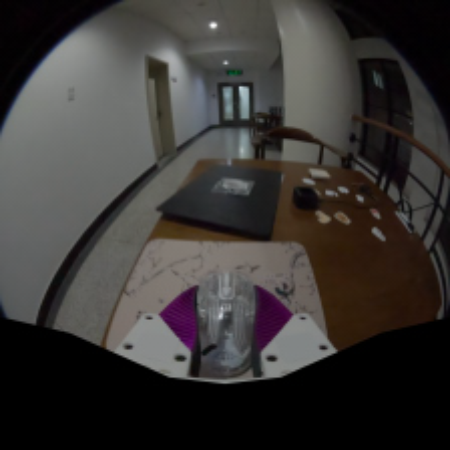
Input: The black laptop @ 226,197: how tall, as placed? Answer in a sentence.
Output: It stands 20 millimeters high.
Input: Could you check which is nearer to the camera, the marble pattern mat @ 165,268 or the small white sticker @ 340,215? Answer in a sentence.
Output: I'd say the marble pattern mat.
